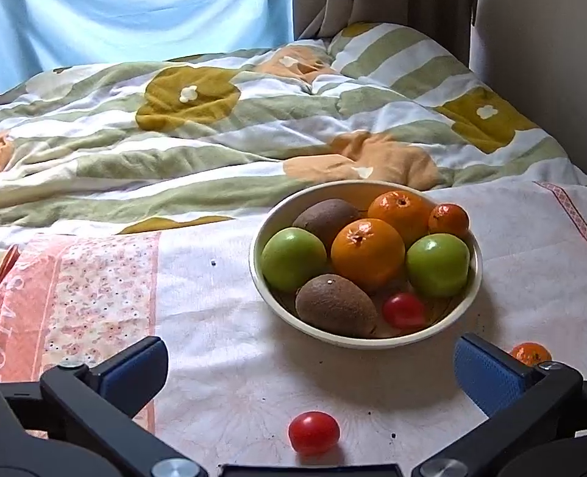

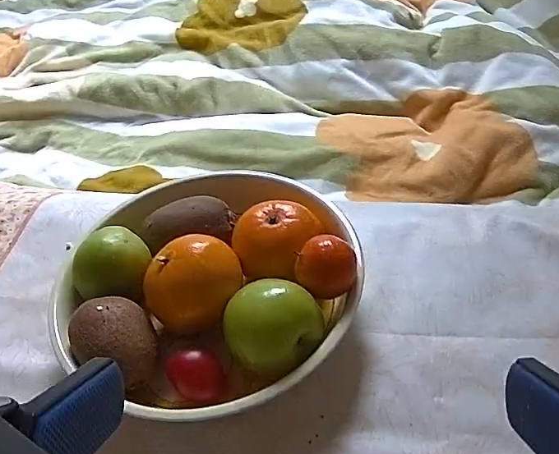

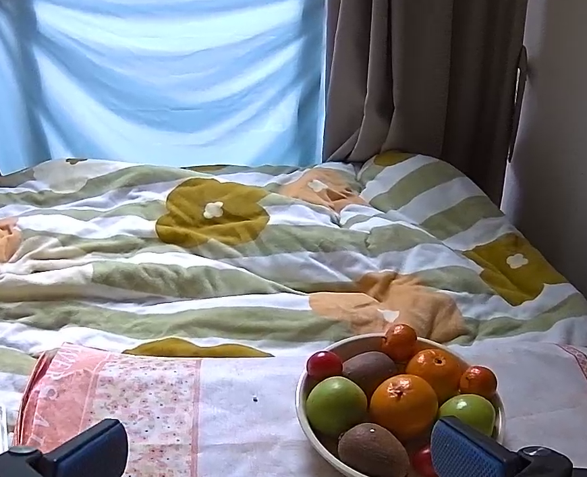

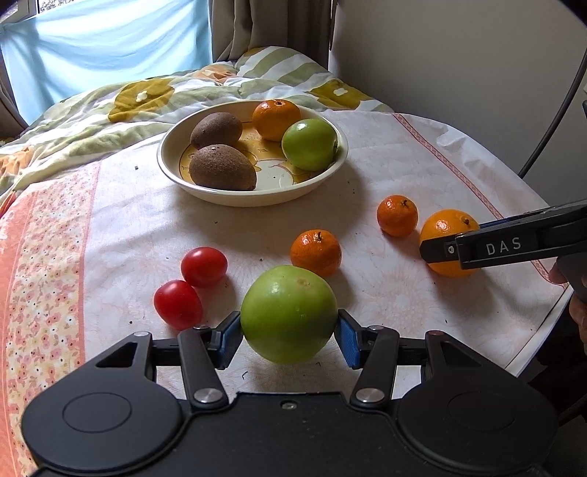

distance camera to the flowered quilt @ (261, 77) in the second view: 36.5 in.
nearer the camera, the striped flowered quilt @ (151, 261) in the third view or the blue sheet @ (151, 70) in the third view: The striped flowered quilt.
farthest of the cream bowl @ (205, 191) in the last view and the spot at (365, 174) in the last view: The spot at (365, 174) in the last view.
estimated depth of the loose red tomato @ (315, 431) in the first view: 10.6 in.
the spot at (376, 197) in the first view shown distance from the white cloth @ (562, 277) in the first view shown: 8.0 in.
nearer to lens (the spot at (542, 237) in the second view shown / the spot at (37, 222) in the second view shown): The spot at (542, 237) in the second view shown.
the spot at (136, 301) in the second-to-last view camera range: 35.5 in.
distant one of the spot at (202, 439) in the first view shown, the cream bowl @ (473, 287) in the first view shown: The cream bowl @ (473, 287) in the first view shown.
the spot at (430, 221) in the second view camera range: 16.6 in.
